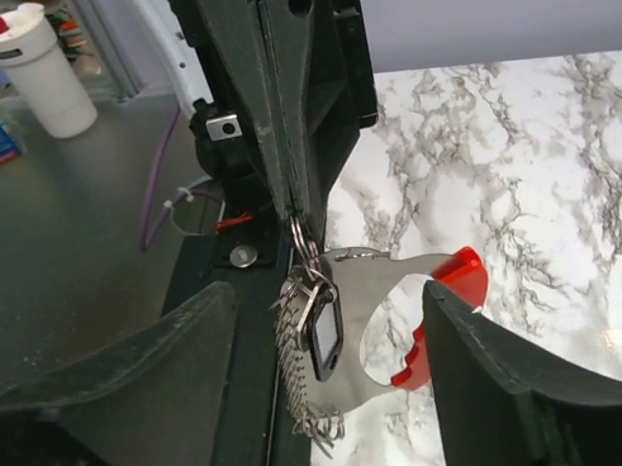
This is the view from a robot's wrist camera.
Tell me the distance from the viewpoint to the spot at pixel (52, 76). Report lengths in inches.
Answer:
27.3 in
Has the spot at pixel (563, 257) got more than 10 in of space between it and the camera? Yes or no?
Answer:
yes
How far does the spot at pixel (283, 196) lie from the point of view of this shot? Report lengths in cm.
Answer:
16.2 cm
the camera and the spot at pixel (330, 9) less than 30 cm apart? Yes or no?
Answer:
yes
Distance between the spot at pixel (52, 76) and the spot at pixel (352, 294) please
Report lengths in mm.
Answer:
670 mm
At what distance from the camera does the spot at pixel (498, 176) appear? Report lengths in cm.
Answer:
55.8 cm
